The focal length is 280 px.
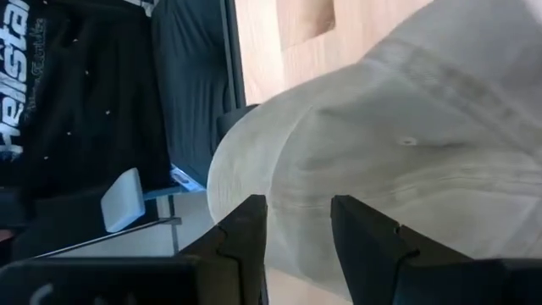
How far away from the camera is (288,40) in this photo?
8.29 inches

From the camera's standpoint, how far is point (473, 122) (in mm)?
117

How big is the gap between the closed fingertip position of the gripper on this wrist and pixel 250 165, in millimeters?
84

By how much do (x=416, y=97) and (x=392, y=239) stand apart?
7.5cm

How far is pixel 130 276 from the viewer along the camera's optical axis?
36mm

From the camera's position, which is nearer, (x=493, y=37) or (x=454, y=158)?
(x=493, y=37)

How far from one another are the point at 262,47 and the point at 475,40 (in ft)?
0.512

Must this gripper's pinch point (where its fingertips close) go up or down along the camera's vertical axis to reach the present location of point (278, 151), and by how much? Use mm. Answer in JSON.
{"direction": "up", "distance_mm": 21}

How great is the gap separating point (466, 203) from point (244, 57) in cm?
19.7

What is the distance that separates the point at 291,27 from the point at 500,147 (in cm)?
15.4

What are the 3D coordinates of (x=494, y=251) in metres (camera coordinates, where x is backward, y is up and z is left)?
(-0.124, -0.044, -0.100)

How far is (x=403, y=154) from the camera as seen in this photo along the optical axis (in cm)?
13.7

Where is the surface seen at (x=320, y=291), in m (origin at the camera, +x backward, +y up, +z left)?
(-0.211, -0.106, -0.037)

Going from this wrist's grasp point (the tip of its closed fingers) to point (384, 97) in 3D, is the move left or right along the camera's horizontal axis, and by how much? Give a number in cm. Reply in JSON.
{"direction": "right", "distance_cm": 3.9}

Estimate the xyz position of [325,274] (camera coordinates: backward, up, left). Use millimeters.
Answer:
(-155, -67, -30)

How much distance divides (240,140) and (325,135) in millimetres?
83

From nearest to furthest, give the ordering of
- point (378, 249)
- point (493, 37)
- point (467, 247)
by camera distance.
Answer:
point (378, 249) < point (493, 37) < point (467, 247)

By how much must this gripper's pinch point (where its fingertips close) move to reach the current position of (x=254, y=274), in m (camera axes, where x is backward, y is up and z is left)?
(0.031, -0.016, 0.016)

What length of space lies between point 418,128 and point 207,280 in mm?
121

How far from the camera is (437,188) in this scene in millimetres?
133

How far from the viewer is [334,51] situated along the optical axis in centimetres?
18.6

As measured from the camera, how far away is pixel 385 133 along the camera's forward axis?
0.436ft

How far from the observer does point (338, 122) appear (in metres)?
0.132

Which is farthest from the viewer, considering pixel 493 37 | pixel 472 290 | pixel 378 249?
pixel 493 37

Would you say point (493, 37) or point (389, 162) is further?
point (389, 162)

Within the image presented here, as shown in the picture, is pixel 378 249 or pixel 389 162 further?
pixel 389 162

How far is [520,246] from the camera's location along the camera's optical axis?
4.71 inches
